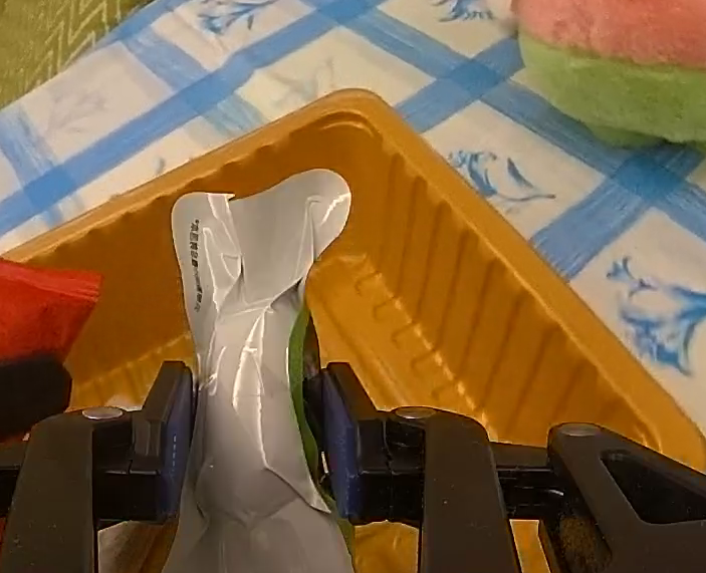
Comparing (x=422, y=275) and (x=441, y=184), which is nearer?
(x=441, y=184)

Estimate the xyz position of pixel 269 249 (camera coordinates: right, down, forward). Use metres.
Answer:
(-0.017, -0.007, 0.149)

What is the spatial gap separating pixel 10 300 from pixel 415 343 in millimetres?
171

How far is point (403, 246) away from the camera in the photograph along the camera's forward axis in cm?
29.9

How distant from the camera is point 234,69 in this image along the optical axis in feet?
1.448

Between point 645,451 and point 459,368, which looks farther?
point 459,368

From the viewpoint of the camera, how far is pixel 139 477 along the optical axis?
0.298 feet

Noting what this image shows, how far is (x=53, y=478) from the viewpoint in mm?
77

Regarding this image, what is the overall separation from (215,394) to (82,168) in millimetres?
320

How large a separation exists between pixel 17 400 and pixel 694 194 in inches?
11.55

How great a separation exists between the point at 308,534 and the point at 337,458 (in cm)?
1.8

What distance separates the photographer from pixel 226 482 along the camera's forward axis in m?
0.123

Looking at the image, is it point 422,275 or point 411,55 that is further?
point 411,55

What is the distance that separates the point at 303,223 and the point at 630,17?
0.186m

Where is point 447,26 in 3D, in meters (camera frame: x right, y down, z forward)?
(0.060, -0.155, 0.434)

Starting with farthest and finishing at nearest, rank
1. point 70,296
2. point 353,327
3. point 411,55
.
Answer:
point 411,55
point 353,327
point 70,296

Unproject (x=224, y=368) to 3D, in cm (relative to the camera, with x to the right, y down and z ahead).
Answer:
(-2.3, 1.5, 13.4)

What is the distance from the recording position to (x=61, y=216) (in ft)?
1.272

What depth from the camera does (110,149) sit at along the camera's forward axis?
417 millimetres

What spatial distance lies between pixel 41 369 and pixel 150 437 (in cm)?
8.3

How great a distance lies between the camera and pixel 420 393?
0.288 m

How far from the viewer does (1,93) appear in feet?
3.234

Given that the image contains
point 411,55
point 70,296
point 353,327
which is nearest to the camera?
point 70,296
